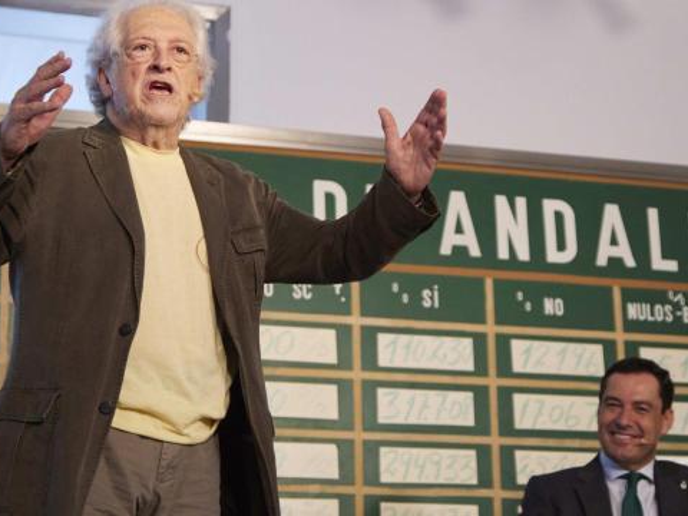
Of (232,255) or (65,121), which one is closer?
(232,255)

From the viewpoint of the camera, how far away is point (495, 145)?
8.80 metres

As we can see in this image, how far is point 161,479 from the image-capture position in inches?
155

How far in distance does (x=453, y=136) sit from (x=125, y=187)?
458cm

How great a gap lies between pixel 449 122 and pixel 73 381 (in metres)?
4.93

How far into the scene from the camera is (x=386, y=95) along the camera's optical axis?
28.3 ft

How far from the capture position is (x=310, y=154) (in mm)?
8063

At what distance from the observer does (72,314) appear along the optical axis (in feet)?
13.1

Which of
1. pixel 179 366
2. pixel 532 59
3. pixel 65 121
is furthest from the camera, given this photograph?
pixel 532 59

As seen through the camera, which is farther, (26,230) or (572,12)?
(572,12)

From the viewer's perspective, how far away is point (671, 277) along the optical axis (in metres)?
8.61

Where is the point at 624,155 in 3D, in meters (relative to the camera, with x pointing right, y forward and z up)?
(0.91, 9.05, 0.33)

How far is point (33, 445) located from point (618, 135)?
5406 millimetres

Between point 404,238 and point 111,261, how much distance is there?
2.16 ft

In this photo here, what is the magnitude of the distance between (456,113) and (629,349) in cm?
96

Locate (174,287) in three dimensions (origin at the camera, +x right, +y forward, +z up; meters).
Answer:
(-0.25, 4.13, -0.04)

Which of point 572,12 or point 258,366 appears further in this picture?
point 572,12

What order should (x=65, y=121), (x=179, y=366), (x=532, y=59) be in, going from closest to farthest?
(x=179, y=366) < (x=65, y=121) < (x=532, y=59)

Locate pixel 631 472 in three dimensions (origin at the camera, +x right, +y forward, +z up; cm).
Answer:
(77, 746, -57)

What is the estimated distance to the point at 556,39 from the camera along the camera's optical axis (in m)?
9.16

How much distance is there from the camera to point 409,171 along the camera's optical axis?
14.8 ft

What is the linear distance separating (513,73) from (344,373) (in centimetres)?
162

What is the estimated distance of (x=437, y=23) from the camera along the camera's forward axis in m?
8.89
